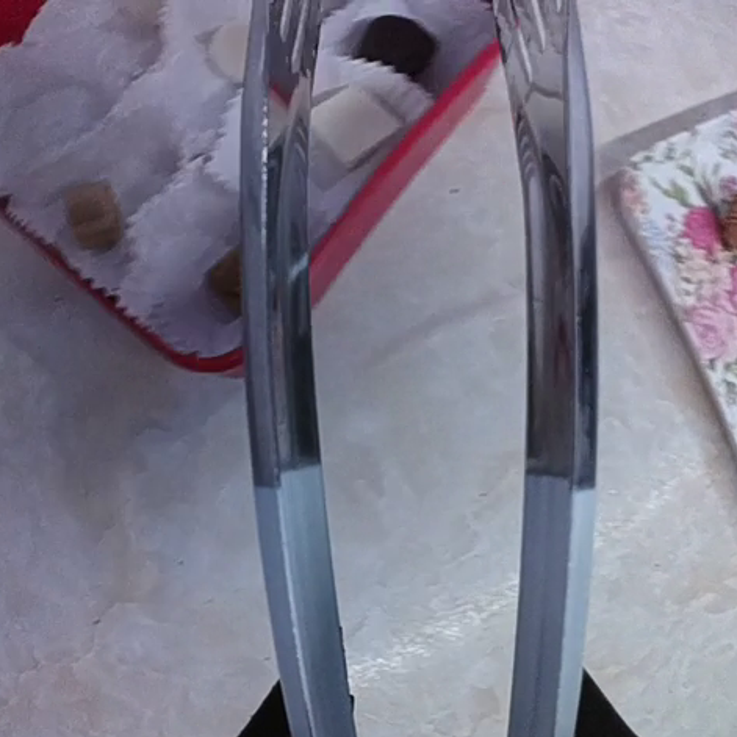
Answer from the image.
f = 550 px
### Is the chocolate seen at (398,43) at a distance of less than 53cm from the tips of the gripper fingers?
yes

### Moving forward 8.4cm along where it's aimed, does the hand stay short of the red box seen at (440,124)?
yes

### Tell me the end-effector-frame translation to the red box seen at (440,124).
0.4cm right; 8.7cm up; 13.0cm forward

